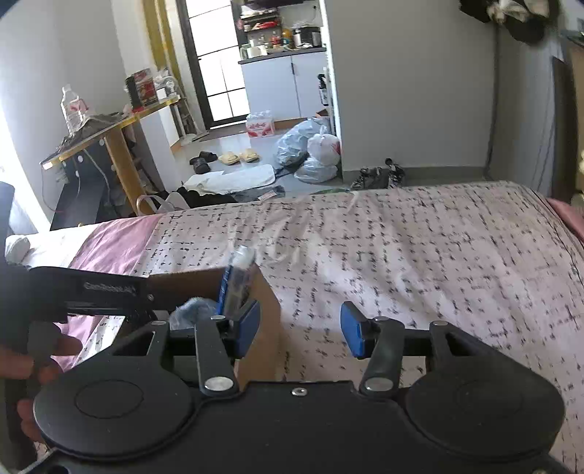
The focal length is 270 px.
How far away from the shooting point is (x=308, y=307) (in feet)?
1.166

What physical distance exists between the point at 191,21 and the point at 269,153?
2123mm

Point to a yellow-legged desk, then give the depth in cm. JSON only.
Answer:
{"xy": [117, 153], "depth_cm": 80.3}

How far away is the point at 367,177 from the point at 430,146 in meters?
0.449

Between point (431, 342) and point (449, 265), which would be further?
point (449, 265)

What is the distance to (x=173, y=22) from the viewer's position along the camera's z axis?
7.059 ft

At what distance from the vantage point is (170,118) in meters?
2.559

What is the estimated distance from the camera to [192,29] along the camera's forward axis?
2.258m

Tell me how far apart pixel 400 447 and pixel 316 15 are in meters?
3.157

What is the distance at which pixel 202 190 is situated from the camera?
1.699m

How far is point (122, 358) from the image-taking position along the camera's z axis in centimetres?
5.8

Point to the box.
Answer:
(263, 321)

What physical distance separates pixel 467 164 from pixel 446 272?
1415mm

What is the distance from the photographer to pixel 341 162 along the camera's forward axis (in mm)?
1535

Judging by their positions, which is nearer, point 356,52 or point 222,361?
point 222,361

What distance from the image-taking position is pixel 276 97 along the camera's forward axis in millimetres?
2362

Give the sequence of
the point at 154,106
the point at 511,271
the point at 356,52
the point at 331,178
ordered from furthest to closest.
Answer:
1. the point at 331,178
2. the point at 356,52
3. the point at 154,106
4. the point at 511,271

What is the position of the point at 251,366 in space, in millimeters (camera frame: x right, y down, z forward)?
(-38, 102, 201)

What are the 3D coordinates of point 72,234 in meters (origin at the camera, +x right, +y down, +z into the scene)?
(-0.729, -0.018, 0.651)
